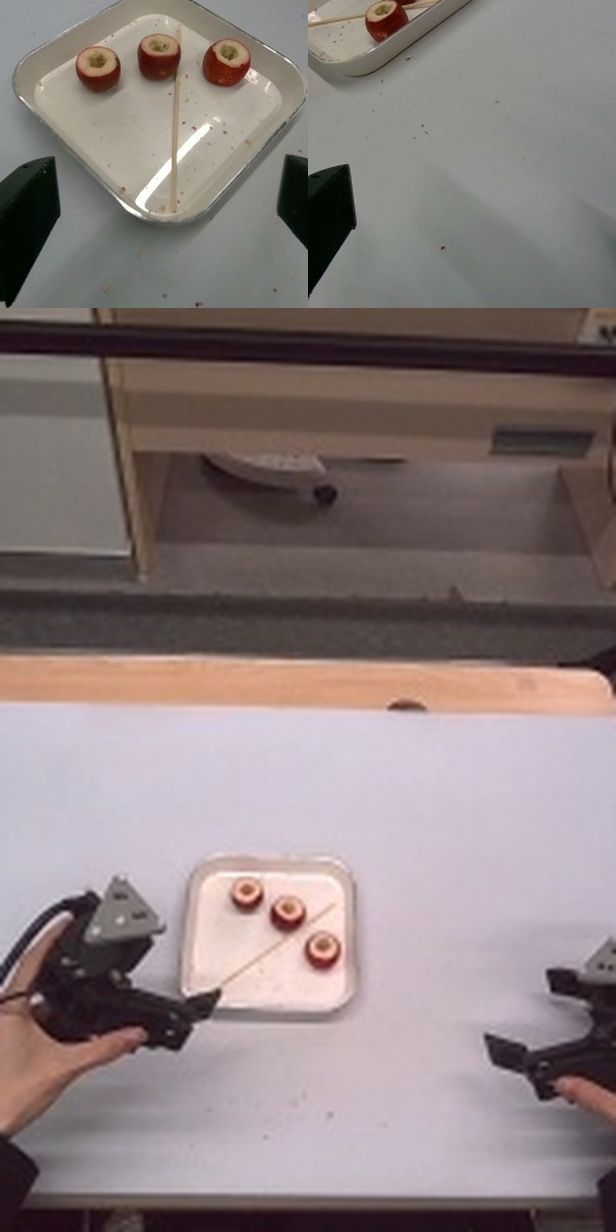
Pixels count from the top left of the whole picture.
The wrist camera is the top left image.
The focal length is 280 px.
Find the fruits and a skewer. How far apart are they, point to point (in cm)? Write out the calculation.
Fruits: at (158, 55), depth ≈ 17.8 cm
Skewer: at (175, 122), depth ≈ 17.9 cm
Offset across the image ≈ 4.4 cm
Depth offset = 17.9 - 17.8 = 0.1 cm
Straight-line distance = √(offset across the image² + depth offset²) = √(4.4² + 0.1²) = 4.4 cm
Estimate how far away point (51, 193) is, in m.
0.092
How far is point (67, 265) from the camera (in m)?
0.141
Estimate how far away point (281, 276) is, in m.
0.141
